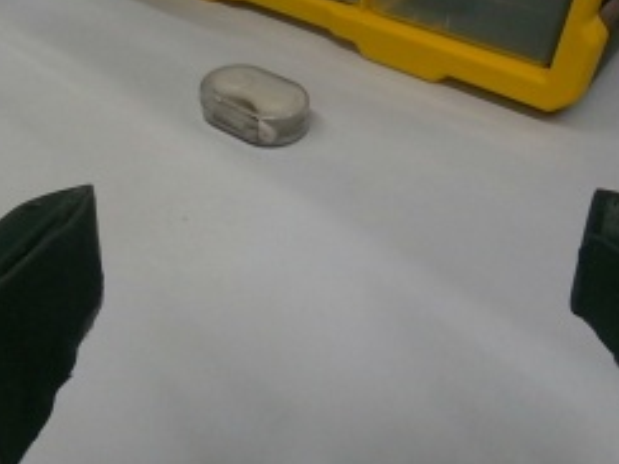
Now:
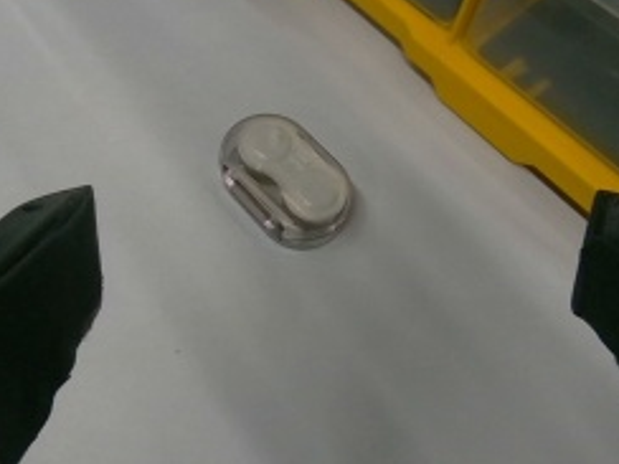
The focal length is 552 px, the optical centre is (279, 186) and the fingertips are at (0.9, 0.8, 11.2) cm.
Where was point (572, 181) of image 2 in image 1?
[482, 72]
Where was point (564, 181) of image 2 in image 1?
[476, 76]
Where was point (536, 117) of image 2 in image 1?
[445, 41]
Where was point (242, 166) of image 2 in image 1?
[218, 95]
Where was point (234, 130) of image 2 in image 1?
[207, 78]
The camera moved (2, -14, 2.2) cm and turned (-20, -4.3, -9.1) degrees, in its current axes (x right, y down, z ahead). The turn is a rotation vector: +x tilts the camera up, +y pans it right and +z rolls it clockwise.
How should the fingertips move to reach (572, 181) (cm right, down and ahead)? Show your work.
Match in image 1: (482, 72)
Lens distortion: small
Without the rotation = (482, 72) rotated by (20, 4.3, 9.1) degrees = (599, -116)
Disparity in y = -116 − 181 = -297 px
Pixels from centre = -116 − 186 = -302 px
Depth = (focal length × move down − pixels from centre × move ahead) ÷ disparity = (552 × (-14) − (-302) × 2.2) ÷ (-297) = (-7728 − (-664.4)) ÷ (-297) = -7063.6 ÷ (-297) = 23.8 cm
Right of the camera = (x − centre x) × depth ÷ focal length = (572 − 279) × 23.8 ÷ 552 = 12.6 cm
Down from the camera = (y − centre y) × depth ÷ focal length = (181 − 186) × 23.8 ÷ 552 = -0.2 cm
From the fingertips = (right, down, depth) − fingertips = (12.6, -0.2, 23.8) − (0.9, 0.8, 11.2) = (11.7, -1.0, 12.6) cm
Between the fingers? no
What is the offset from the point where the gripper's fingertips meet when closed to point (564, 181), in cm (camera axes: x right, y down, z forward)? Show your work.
Match in image 1: (476, 76)
Lens distortion: small
Without the rotation = (476, 76) rotated by (20, 4.3, 9.1) degrees = (590, -112)
Disparity in y = -112 − 181 = -293 px
Pixels from centre = -112 − 186 = -298 px
Depth = (focal length × move down − pixels from centre × move ahead) ÷ disparity = (552 × (-14) − (-298) × 2.2) ÷ (-293) = (-7728 − (-655.6)) ÷ (-293) = -7072.4 ÷ (-293) = 24.1 cm
Right of the camera = (x − centre x) × depth ÷ focal length = (564 − 279) × 24.1 ÷ 552 = 12.4 cm
Down from the camera = (y − centre y) × depth ÷ focal length = (181 − 186) × 24.1 ÷ 552 = -0.2 cm
From the fingertips = (right, down, depth) − fingertips = (12.4, -0.2, 24.1) − (0.9, 0.8, 11.2) = (11.5, -1.0, 12.9) cm
Between the fingers? no
